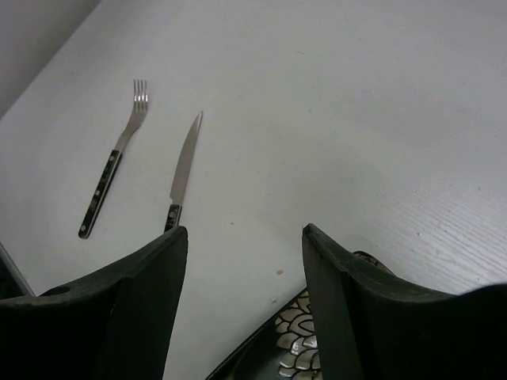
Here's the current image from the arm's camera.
Q: Viewing the camera frame correctly, on which side of the gripper is the knife at (182,173), left or right?
A: Left.
Q: Scanning the photo from its left edge to its right, does the centre come before or after the fork at (139,108)?
A: After.
